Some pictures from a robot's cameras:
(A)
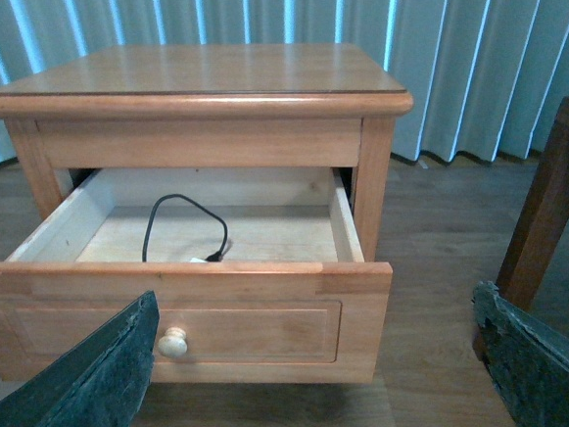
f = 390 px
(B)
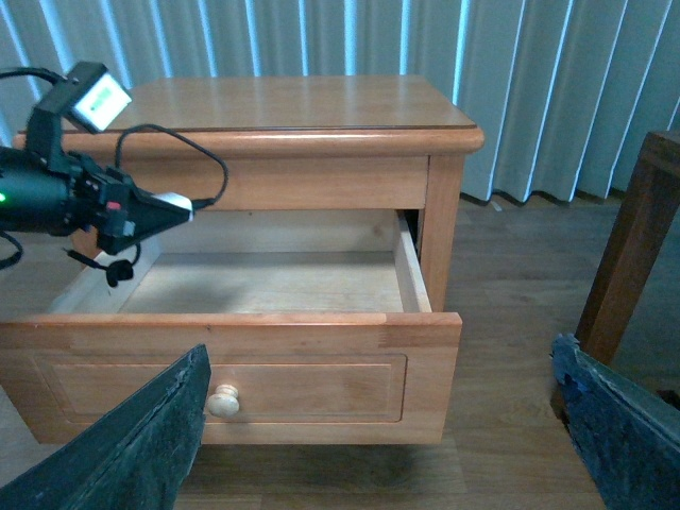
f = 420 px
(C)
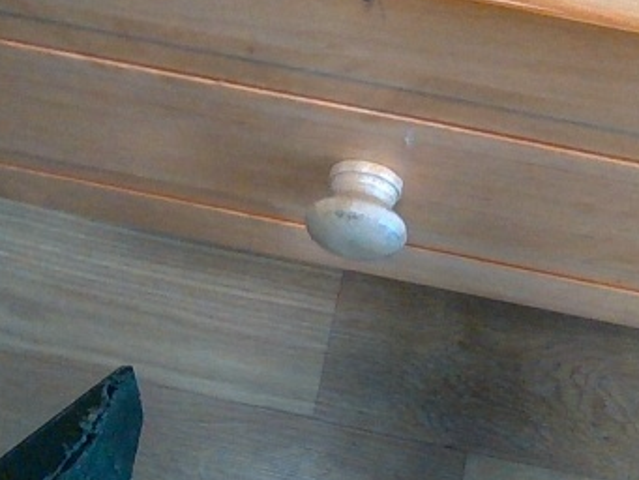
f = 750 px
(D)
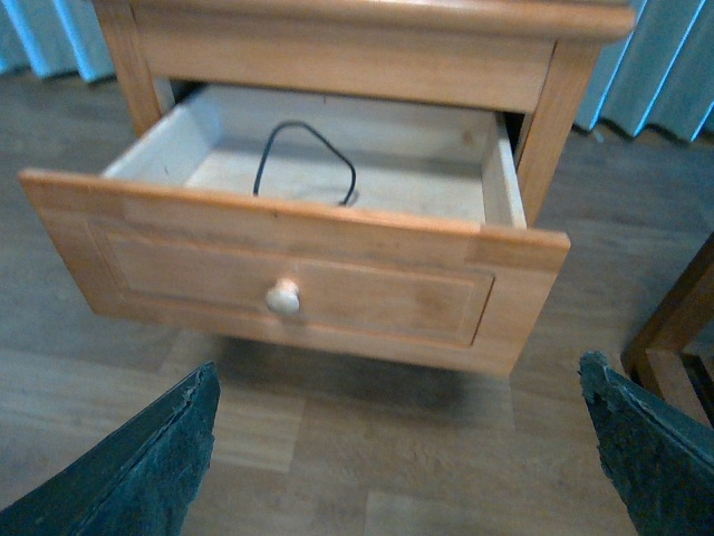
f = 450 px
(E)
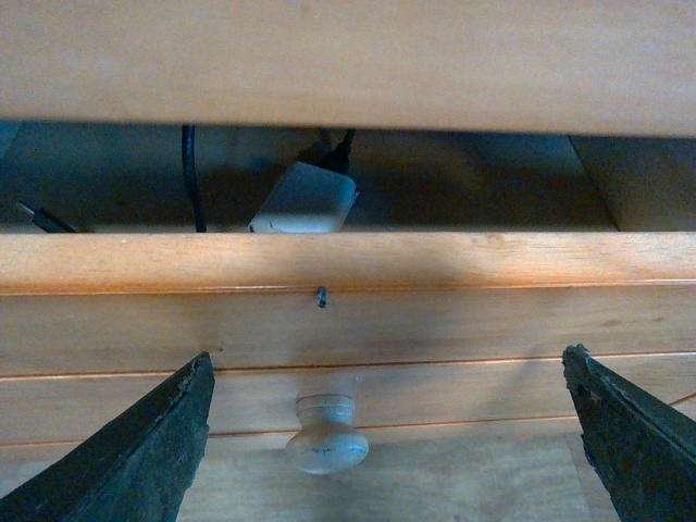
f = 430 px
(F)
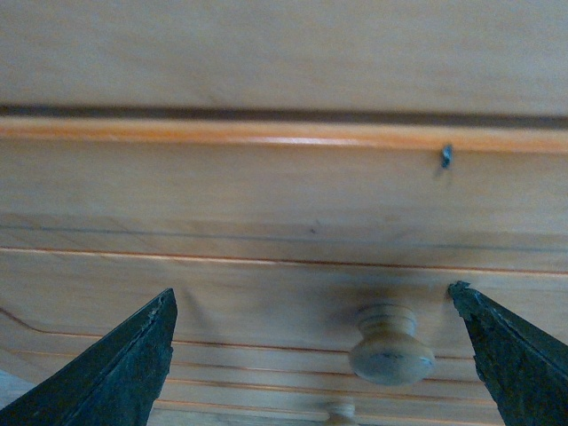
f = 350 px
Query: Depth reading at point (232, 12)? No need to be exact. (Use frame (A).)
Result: about 49 inches
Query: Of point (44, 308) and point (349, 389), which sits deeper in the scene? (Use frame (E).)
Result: point (349, 389)
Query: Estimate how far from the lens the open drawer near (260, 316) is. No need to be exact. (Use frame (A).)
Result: about 13 inches
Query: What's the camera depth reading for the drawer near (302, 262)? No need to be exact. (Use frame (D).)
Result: about 12 inches
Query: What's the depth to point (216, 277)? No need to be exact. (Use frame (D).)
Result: about 13 inches
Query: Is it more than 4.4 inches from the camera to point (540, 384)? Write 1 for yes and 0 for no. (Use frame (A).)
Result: 0
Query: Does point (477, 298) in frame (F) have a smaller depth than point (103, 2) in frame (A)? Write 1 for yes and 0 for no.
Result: 1
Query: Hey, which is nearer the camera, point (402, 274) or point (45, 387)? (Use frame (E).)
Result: point (402, 274)
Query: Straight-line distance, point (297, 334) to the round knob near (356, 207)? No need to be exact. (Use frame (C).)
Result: about 14 inches
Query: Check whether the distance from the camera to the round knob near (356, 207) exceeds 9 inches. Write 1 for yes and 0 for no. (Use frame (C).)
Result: 0
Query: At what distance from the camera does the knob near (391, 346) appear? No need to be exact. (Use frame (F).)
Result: about 4 inches
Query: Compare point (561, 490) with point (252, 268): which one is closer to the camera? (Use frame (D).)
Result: point (252, 268)
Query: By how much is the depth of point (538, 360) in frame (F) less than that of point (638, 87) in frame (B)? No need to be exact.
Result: 45 inches
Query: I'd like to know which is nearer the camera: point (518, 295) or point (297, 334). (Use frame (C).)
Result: point (518, 295)
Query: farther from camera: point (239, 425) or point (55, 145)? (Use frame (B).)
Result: point (239, 425)
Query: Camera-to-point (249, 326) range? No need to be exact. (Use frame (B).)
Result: about 12 inches
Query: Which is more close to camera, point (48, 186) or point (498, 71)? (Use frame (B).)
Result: point (48, 186)
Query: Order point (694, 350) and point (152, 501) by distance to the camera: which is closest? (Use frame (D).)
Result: point (152, 501)
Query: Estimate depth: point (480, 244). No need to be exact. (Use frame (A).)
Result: about 39 inches
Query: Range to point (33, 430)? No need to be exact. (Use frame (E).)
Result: about 5 inches
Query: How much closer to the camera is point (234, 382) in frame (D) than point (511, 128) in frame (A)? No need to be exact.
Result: 30 inches
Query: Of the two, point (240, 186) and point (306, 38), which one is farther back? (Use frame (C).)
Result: point (240, 186)
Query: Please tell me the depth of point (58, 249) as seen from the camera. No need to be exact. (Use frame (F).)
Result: about 4 inches
